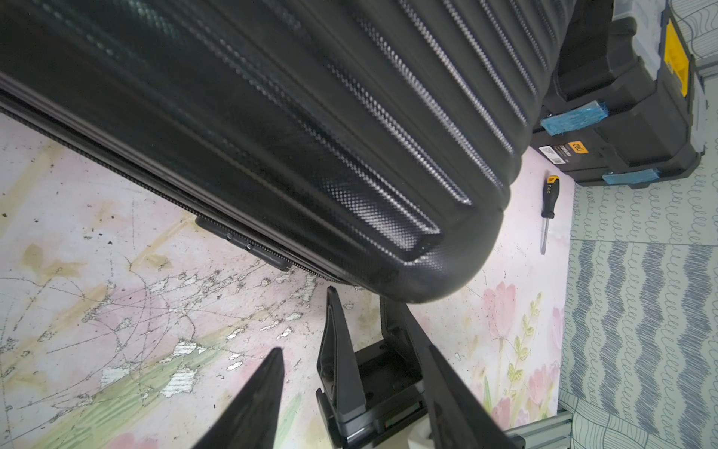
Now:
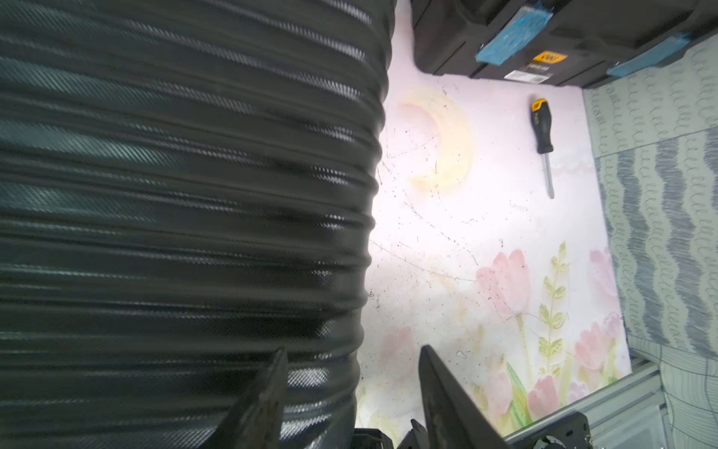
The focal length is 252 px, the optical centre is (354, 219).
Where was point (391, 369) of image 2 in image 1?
hidden
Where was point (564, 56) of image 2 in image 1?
[586, 151]
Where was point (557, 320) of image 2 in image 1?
[523, 353]
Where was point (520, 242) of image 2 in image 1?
[516, 280]
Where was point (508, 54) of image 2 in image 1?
[563, 129]
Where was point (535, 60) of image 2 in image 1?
[569, 144]
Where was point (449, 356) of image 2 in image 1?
[449, 355]
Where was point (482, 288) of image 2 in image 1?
[484, 305]
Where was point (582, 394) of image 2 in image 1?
[524, 421]
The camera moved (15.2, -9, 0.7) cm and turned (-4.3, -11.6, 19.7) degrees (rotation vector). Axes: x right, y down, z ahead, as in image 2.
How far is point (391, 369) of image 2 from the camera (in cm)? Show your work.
Same point in image 1: hidden, so can't triangulate
Estimated depth: about 34.8 cm
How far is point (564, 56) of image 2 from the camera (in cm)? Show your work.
Same point in image 1: (586, 151)
Lens distortion: small, but non-square pixels can throw off triangulation
Estimated depth: about 36.2 cm
